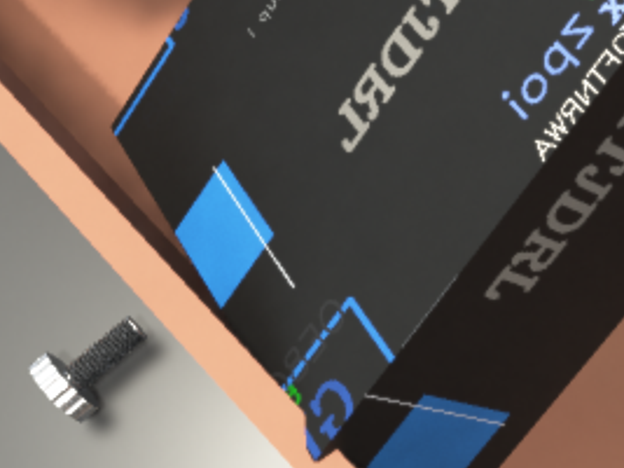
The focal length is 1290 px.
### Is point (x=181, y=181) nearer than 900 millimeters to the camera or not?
yes

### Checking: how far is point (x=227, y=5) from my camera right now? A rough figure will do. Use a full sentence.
From the viewpoint of this photo, point (x=227, y=5) is 382 millimeters away.

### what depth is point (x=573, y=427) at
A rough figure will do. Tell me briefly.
The camera is separated from point (x=573, y=427) by 466 millimeters.

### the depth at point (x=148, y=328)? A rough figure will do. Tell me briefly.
The distance between the lens and point (x=148, y=328) is 531 millimeters.

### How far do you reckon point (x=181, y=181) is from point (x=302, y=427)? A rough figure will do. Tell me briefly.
As the crow flies, point (x=181, y=181) to point (x=302, y=427) is 93 millimeters.

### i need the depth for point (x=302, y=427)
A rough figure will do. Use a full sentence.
The distance between the camera and point (x=302, y=427) comes out to 317 millimeters.

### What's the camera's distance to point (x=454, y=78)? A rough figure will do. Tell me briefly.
Looking through the camera, point (x=454, y=78) is about 308 millimeters away.

